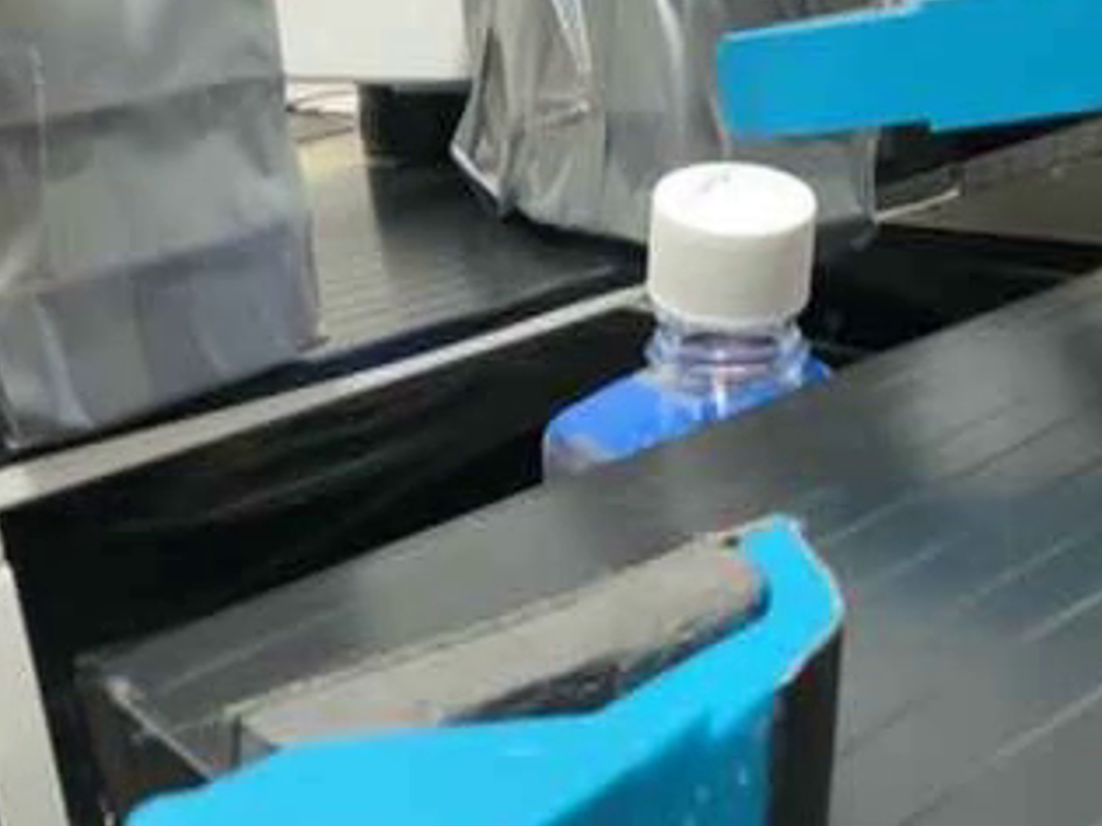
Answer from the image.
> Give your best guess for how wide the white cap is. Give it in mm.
38 mm
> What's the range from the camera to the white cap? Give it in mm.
343 mm
